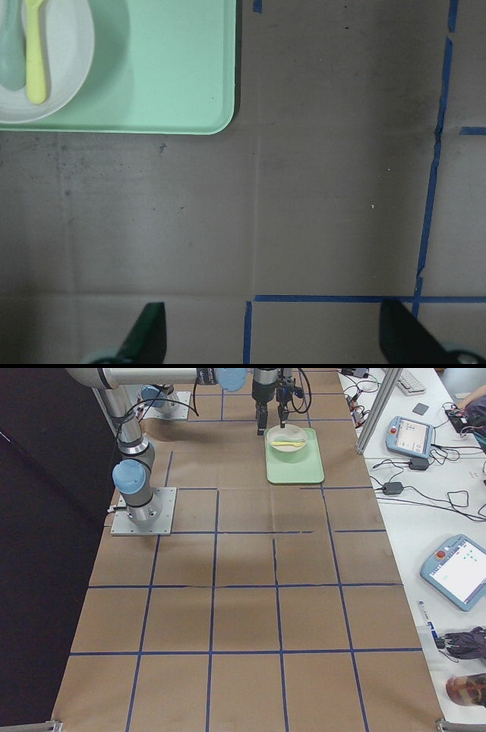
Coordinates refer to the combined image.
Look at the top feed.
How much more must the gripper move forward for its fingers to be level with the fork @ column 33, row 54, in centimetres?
27.3 centimetres
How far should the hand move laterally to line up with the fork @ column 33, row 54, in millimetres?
264 millimetres to the left
